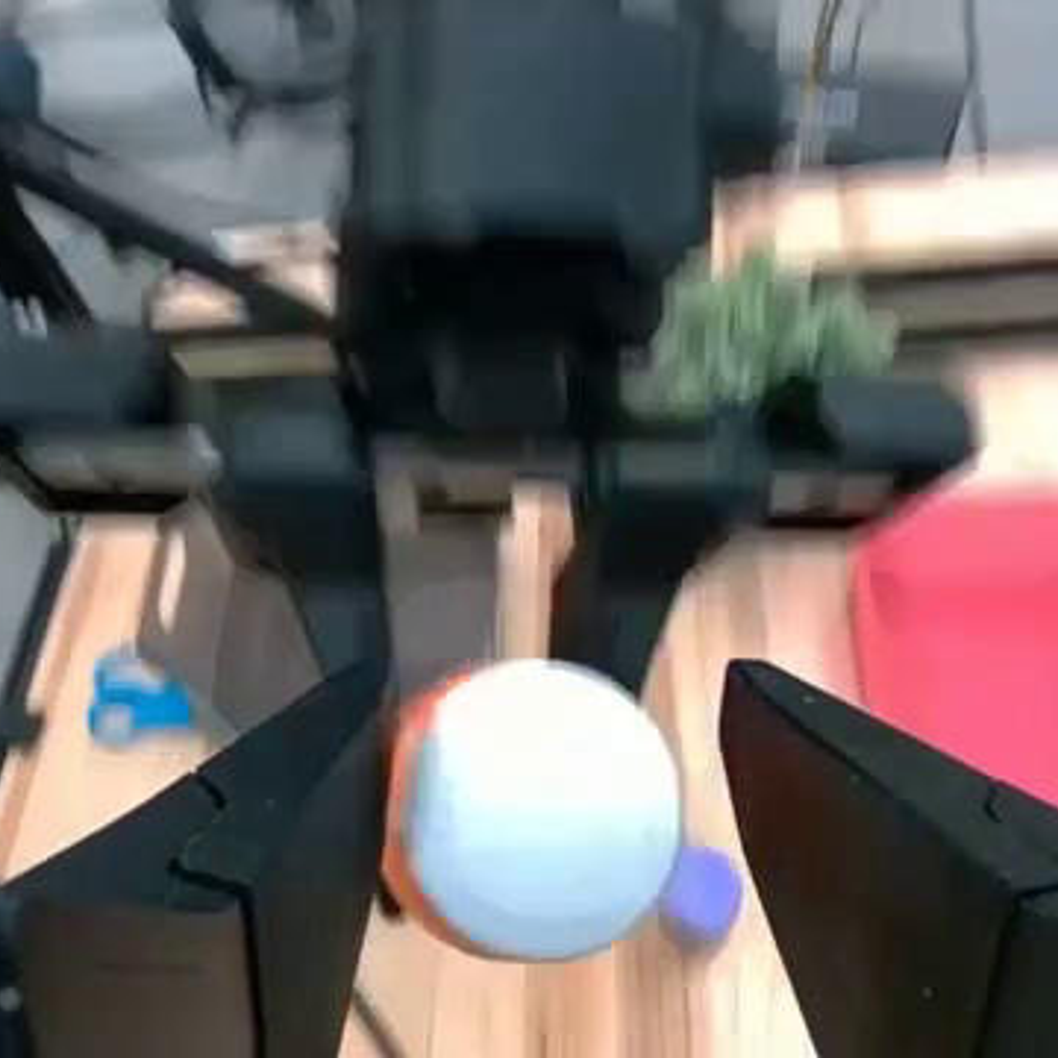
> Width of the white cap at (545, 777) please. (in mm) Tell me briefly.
The width across the white cap at (545, 777) works out to 25 millimetres.
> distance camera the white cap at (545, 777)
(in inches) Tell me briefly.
The distance from the camera to the white cap at (545, 777) is 3.4 inches.
